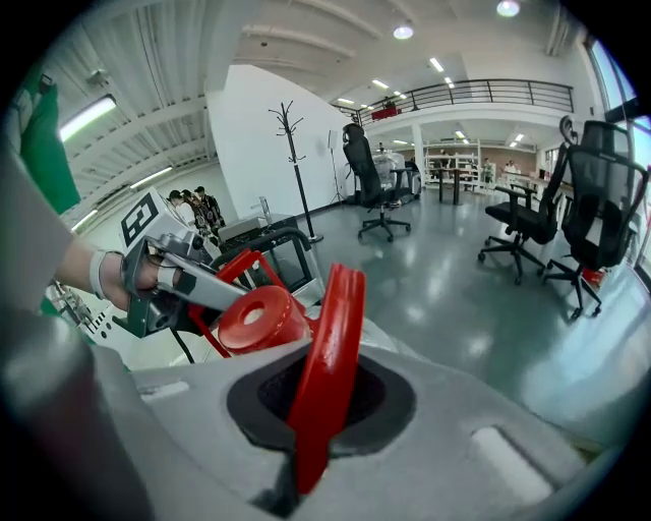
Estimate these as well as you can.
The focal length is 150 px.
What's the depth of point <240, 201> in this frame?
6.6 ft.
Of the two, point <456, 190> and point <414, 233>, which one is farther back?
Point <456, 190>.
what's the real distance point <447, 234> to point <316, 149>
10.3 ft.
From where the camera sits, does point <388, 138> lie nearer than point <447, 234>?
Nope.
Give me the direct distance from point <456, 190> to point <388, 138>.
14.9 ft.
How much more distant than point <292, 268> is point <316, 149>?
5.0 ft.
need distance point <240, 201> to point <292, 268>
4.8 ft.
